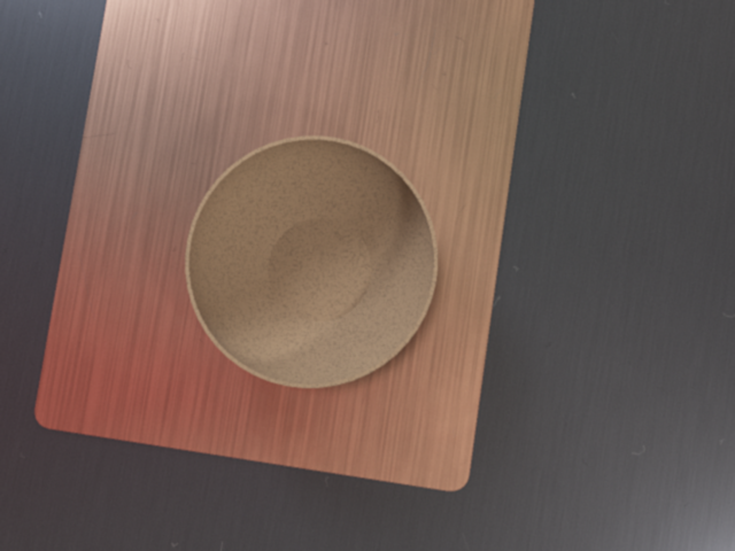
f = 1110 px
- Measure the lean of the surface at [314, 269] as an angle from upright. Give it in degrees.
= 90
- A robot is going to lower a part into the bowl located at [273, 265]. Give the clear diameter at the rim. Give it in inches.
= 4.8
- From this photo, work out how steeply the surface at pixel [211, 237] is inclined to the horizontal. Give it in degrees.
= 57
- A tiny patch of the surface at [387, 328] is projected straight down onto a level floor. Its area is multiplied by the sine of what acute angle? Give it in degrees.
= 49
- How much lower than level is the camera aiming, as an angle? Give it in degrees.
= 82
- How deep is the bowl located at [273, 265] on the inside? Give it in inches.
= 1.6
